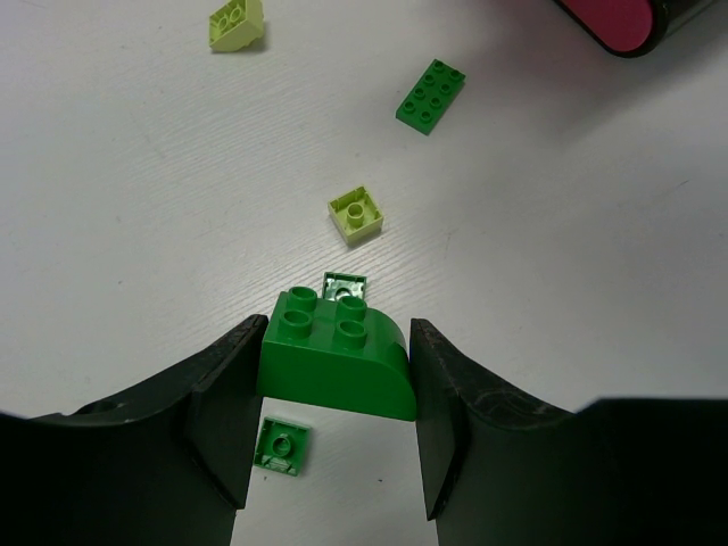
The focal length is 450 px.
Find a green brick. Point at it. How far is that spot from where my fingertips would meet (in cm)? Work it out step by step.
Where the fingertips would meet: pixel (339, 327), depth ≈ 14.9 cm
Green brick: pixel (421, 110), depth ≈ 37.5 cm
Forward = object depth − fingertip depth = 37.5 − 14.9 = 22.6 cm
Right of the fingertips ≈ 6.1 cm
Down from the fingertips ≈ -15.7 cm
Distance = √(forward² + right² + down²) = √(22.6² + 6.1² + (-15.7)²) = 28.2 cm
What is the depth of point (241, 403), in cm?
11.9
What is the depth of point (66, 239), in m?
0.352
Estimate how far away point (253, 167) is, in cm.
36.9
